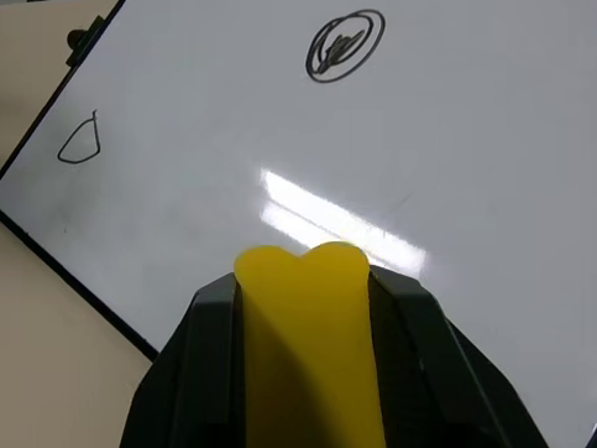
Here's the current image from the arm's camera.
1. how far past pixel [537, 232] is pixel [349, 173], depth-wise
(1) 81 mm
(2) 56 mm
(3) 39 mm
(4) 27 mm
(4)
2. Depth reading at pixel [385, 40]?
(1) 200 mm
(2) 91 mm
(1)
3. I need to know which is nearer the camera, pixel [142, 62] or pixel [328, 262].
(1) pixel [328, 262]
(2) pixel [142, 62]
(1)
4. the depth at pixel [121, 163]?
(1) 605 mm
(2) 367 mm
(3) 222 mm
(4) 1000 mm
(3)
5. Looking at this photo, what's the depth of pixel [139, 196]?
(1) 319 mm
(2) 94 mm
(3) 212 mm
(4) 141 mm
(3)
